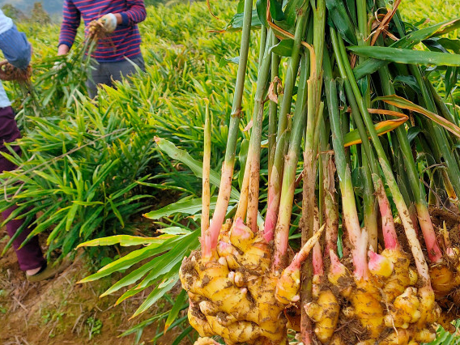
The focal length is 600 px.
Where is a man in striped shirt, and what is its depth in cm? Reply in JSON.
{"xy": [104, 8], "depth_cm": 331.7}
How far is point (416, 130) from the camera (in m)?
1.184
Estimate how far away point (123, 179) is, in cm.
253.9
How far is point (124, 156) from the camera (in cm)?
253.2
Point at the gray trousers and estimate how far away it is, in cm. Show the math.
Pixel: (112, 72)
Edge pixels: (87, 83), (142, 59)
Span in pixels = √((142 − 87)² + (83 − 59)²) = 60 px
True span ≈ 35.0 cm
Depth = focal length × true span / span in pixels = 600 × 35.0 / 60 = 350.0 cm
